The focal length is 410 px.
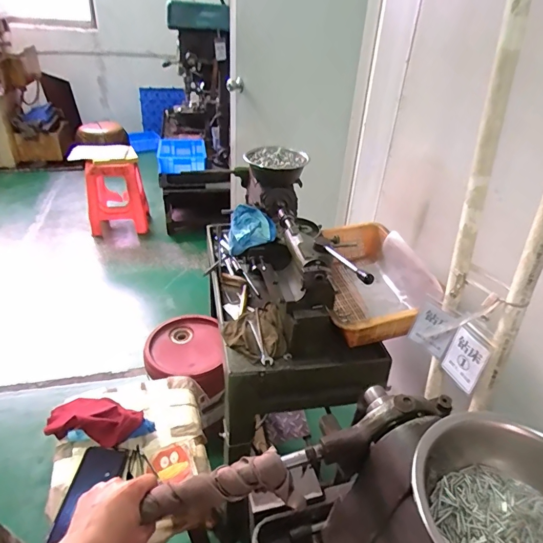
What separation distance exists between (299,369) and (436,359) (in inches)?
12.40

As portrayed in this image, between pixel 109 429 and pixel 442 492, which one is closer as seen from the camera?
pixel 442 492

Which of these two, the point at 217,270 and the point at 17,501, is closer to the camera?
the point at 217,270

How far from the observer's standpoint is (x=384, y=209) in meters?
1.445

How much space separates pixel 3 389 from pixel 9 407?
9.3 cm

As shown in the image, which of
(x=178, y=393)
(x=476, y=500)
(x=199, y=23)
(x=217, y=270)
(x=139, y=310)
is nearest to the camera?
(x=476, y=500)

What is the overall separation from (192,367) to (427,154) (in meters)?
1.007

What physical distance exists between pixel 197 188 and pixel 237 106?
2.280ft

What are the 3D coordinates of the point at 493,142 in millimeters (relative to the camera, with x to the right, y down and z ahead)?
(275, -161, 504)

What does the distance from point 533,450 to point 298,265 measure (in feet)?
1.862

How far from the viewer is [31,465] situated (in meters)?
1.418

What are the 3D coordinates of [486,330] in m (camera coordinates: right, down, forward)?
(0.300, 0.082, 0.566)

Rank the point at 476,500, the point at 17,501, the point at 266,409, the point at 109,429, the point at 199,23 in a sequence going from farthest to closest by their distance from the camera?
the point at 199,23
the point at 17,501
the point at 266,409
the point at 109,429
the point at 476,500

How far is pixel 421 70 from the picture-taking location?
1.158 meters

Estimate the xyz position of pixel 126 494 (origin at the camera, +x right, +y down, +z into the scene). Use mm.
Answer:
(-150, 231, 422)

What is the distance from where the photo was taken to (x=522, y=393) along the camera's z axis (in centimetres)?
80.1

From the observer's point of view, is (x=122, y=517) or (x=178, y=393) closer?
(x=122, y=517)

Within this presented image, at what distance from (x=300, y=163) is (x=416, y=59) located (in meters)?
0.477

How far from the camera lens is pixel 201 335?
4.886ft

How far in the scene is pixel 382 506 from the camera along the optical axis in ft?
1.494

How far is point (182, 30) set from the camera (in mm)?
2211

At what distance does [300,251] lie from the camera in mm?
873

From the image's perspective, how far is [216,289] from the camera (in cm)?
112.6
